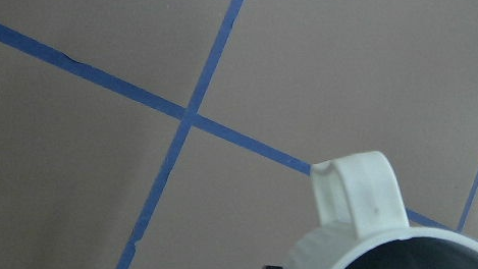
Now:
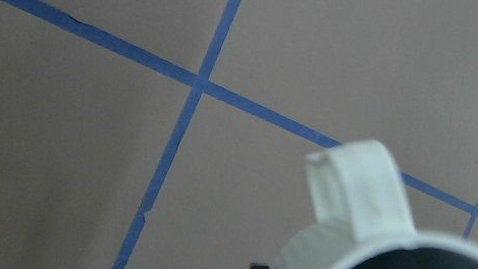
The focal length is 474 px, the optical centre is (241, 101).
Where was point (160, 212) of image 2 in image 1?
[150, 241]
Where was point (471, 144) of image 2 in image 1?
[450, 170]
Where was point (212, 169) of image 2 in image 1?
[201, 199]
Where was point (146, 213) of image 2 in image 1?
[136, 242]
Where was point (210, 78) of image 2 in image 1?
[198, 112]
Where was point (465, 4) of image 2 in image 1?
[440, 37]
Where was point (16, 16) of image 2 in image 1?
[15, 57]
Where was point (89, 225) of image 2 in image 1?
[81, 255]
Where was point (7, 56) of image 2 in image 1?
[6, 94]
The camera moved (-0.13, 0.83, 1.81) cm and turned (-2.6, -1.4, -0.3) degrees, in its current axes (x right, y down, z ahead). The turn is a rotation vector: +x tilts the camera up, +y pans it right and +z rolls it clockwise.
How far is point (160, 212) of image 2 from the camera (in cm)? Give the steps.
Same point in image 1: (150, 241)
Lens distortion: small
Without the rotation = (150, 241) rotated by (2.6, 1.4, 0.3) degrees = (162, 217)
Disparity in y = 217 - 212 = 5 px, too small to triangulate
Depth ≈ 35.1 cm
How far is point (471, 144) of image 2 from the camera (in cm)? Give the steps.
Same point in image 1: (450, 170)
Lens distortion: small
Without the rotation = (450, 170) rotated by (2.6, 1.4, 0.3) degrees = (462, 150)
Disparity in x = 462 - 471 = -9 px, too small to triangulate
Depth ≈ 52.5 cm
